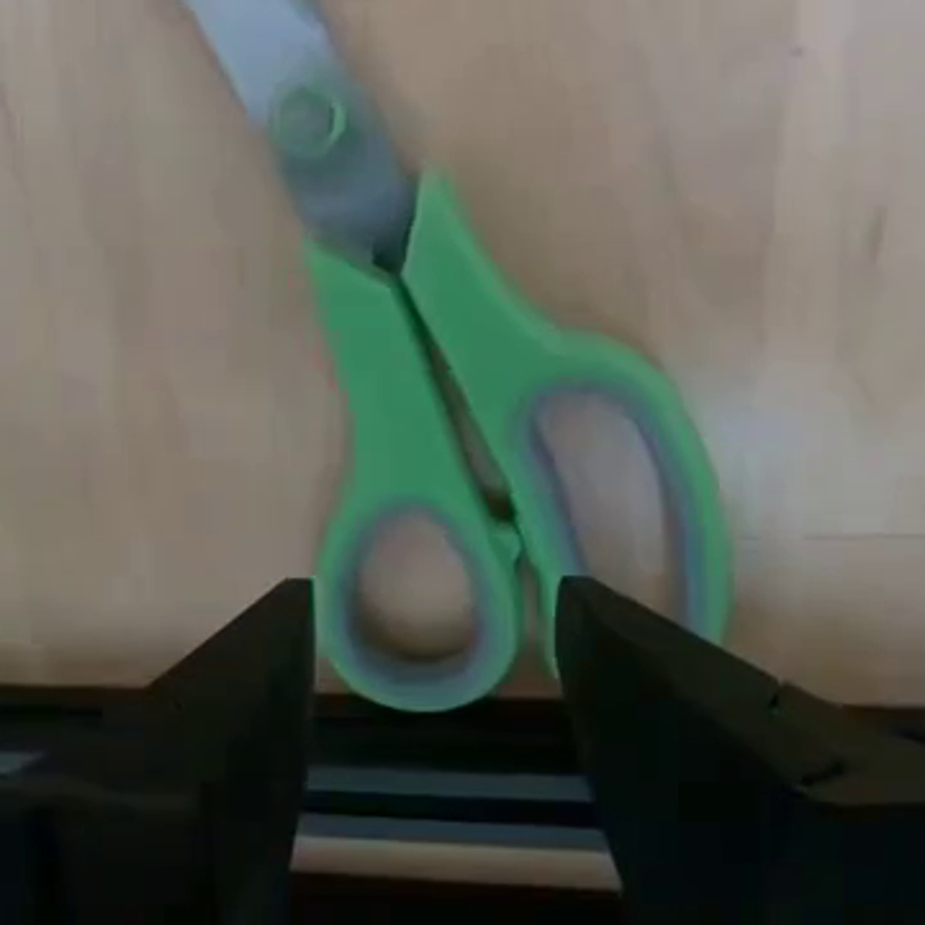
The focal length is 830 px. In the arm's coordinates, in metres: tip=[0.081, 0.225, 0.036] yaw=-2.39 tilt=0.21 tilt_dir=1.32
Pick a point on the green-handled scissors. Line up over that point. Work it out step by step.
Green-handled scissors: at (389, 425)
Spot straight below the gripper: (453, 477)
Offset right in the image ≈ -0.011 m
Offset up in the image ≈ 0.009 m
Image right, in the arm's axes = (cos(yaw), sin(yaw)) = (cos(-2.39), sin(-2.39)) = (-0.731, -0.683)
Image up, in the arm's axes = (-sin(yaw), cos(yaw)) = (0.683, -0.731)
Move = offset right × image right + offset up × image up = -0.011 × (-0.731, -0.683) + 0.009 × (0.683, -0.731) = (0.014, 0.001) m
Goal = tip + move = (0.081, 0.225) + (0.014, 0.001) = (0.095, 0.226) m
Distance to move = √(0.014² + 0.001²) = 0.014 m
Lined up before moving (within 0.02 m)? 0.014 < 0.02, so yes
